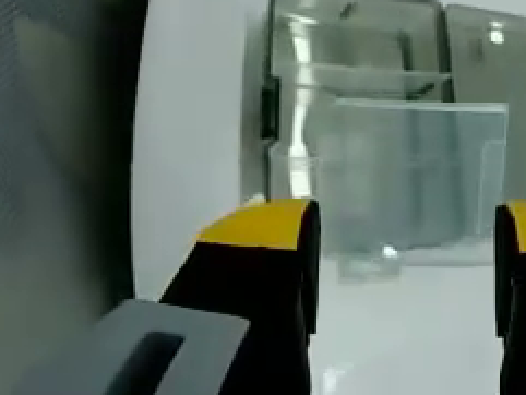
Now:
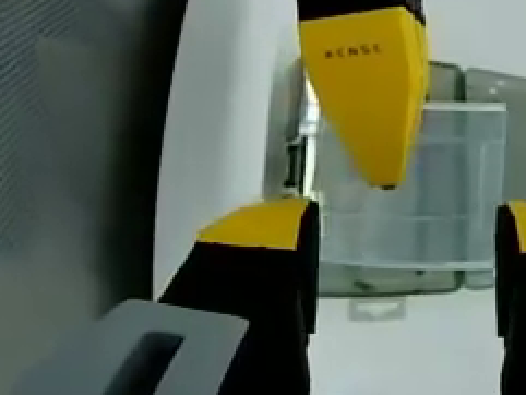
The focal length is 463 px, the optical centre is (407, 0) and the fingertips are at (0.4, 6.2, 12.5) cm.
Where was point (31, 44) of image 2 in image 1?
out of view
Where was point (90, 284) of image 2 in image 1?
[70, 277]
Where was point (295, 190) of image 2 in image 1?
[272, 142]
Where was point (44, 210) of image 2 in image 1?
[15, 196]
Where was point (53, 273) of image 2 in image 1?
[30, 266]
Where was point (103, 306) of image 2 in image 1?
[100, 306]
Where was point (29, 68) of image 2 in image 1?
out of view
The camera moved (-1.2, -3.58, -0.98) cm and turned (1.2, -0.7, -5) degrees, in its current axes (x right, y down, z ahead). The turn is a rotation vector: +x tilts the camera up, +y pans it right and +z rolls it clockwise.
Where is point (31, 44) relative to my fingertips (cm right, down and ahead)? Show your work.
Same point in image 1: out of view, so can't triangulate
Estimated depth: about 17.7 cm
Right of the camera: about -19.1 cm
Down from the camera: about 2.3 cm
Offset = (right, down, depth) - fingertips = (-19.1, 2.3, 17.7) - (0.4, 6.2, 12.5) = (-19.5, -3.9, 5.2) cm
Is that point where the fingertips would close? no
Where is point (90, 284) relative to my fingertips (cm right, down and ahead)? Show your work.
Same point in image 1: (70, 277)
Lens distortion: too large to triangulate
Estimated depth: about 17.9 cm
Right of the camera: about -18.0 cm
Down from the camera: about 16.2 cm
Offset = (right, down, depth) - fingertips = (-18.0, 16.2, 17.9) - (0.4, 6.2, 12.5) = (-18.4, 10.0, 5.4) cm
Is that point where the fingertips would close? no
